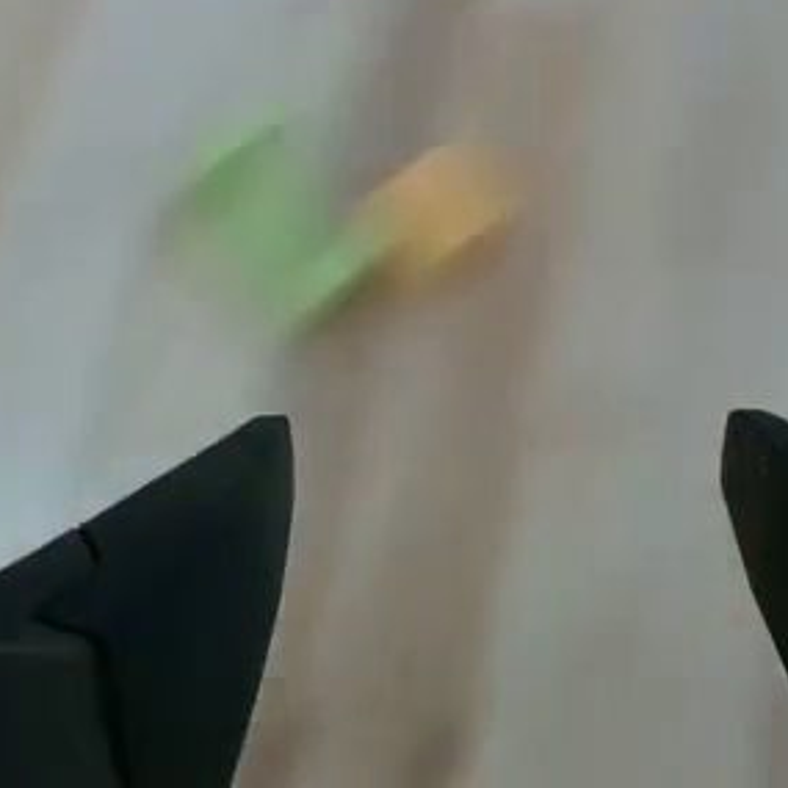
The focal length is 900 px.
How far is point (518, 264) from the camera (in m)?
0.300
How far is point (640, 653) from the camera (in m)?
0.269
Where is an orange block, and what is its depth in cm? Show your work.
Location: (438, 208)
Opposite edges: (407, 170), (467, 250)
Size in the image = √((467 − 407)² + (250 − 170)²) = 100 px
Real size ≈ 3.0 cm
Distance from the camera = focal length × real size ÷ size in the image = 900 × 3.0 ÷ 100 = 27.0 cm
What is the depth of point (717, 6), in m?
0.352
